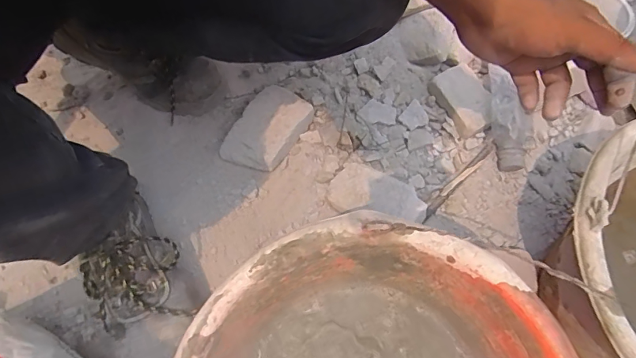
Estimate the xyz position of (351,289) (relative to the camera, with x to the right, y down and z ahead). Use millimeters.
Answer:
(32, 109, 425)

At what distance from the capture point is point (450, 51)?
64.9 centimetres

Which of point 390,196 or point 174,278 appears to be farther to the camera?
point 390,196

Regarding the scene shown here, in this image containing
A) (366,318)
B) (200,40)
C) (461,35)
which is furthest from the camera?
(200,40)

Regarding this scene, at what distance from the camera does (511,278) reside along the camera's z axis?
0.33 m

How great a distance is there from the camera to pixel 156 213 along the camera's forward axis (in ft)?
1.82

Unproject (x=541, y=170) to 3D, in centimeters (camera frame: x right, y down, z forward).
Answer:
(31.0, -1.2, 60.9)

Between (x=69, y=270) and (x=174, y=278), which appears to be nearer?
(x=174, y=278)

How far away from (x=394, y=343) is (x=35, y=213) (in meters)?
0.32

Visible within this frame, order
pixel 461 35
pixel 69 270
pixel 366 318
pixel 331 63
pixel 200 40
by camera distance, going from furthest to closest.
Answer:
pixel 331 63, pixel 69 270, pixel 200 40, pixel 366 318, pixel 461 35

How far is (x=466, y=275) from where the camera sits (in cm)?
34.7

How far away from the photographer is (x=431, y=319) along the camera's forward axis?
0.42m

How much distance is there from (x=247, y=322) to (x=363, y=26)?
0.28 m

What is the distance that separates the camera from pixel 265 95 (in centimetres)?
60.0

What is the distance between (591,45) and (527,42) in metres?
0.04

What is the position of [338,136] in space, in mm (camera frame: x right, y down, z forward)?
(29, -60, 609)

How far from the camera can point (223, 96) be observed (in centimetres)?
64.7

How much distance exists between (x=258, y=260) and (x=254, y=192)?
24.8 cm

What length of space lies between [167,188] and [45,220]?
306 millimetres

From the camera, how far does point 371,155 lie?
1.986 ft

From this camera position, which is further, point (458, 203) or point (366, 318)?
point (458, 203)

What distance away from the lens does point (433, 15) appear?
0.64m

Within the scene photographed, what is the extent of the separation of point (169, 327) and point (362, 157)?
12.91 inches
